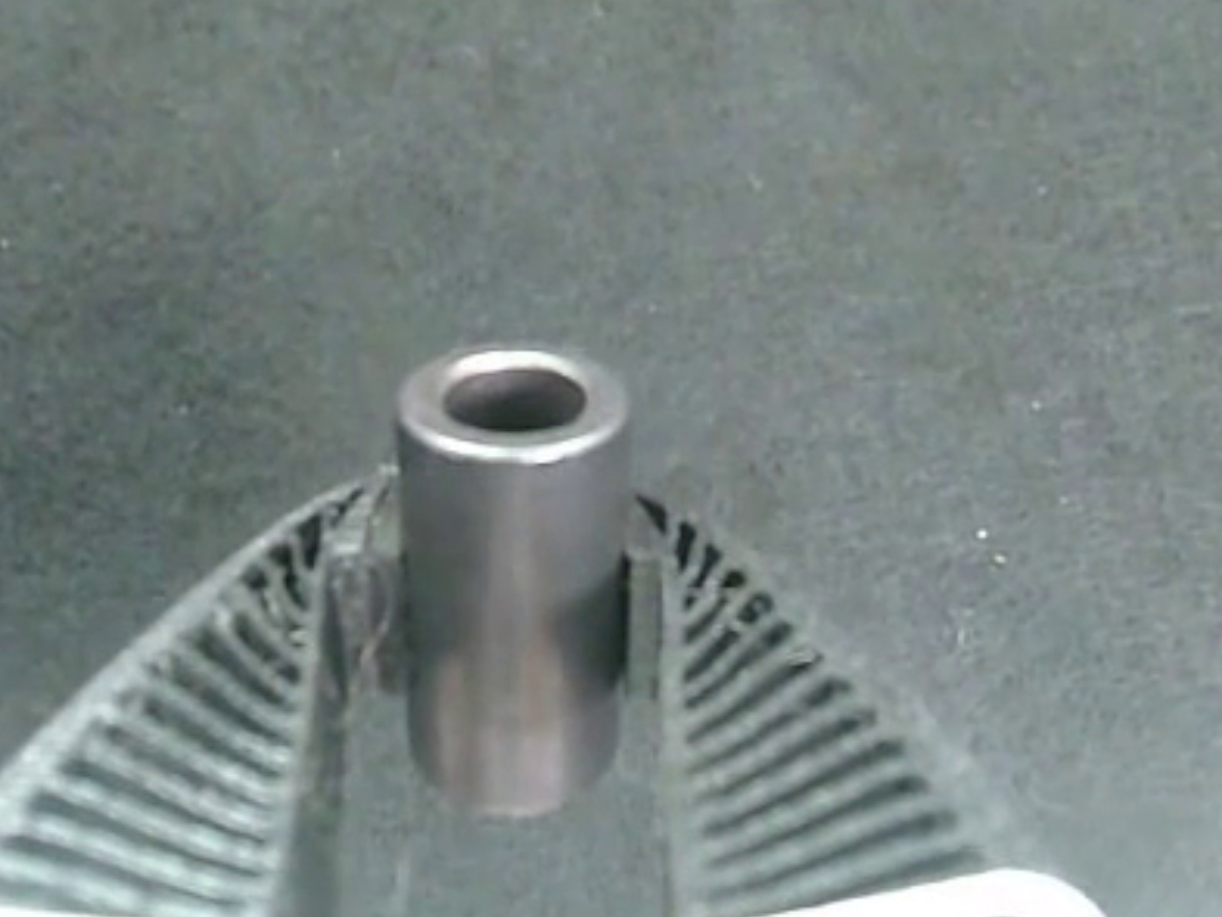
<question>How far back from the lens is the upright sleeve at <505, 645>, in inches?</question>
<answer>About 4.6 in.</answer>
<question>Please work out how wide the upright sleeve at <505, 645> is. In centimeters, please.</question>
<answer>Approximately 1.9 cm.</answer>
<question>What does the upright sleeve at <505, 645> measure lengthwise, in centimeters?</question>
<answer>Probably 4.2 cm.</answer>
